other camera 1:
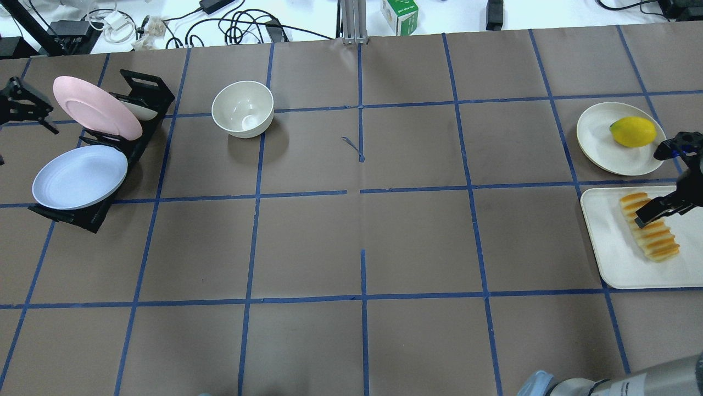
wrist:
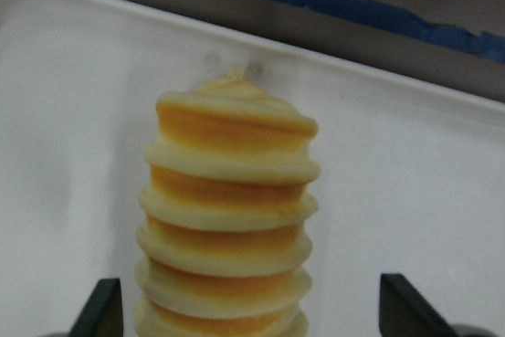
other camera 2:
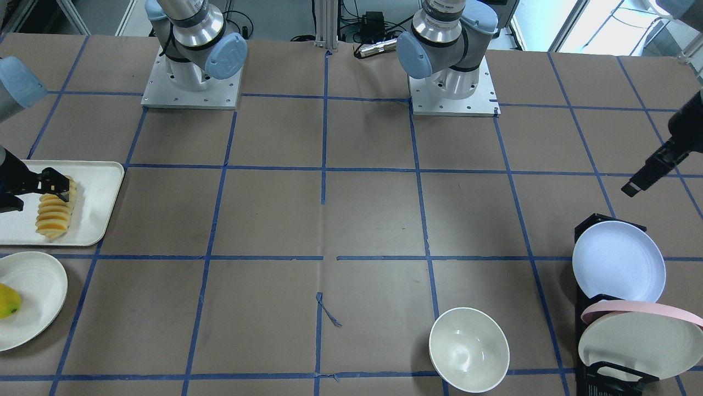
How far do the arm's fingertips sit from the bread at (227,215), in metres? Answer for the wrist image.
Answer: About 0.042 m
